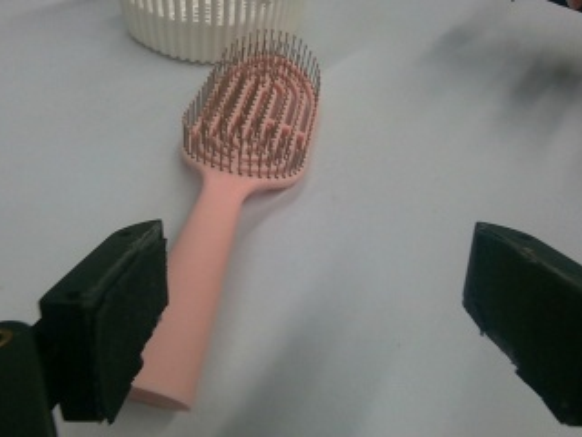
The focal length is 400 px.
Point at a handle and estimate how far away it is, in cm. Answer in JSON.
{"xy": [164, 383], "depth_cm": 13.0}
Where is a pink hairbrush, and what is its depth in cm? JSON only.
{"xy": [251, 113], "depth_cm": 24.2}
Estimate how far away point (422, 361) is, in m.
0.174
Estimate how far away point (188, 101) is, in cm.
26.3
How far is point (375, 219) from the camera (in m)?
0.222
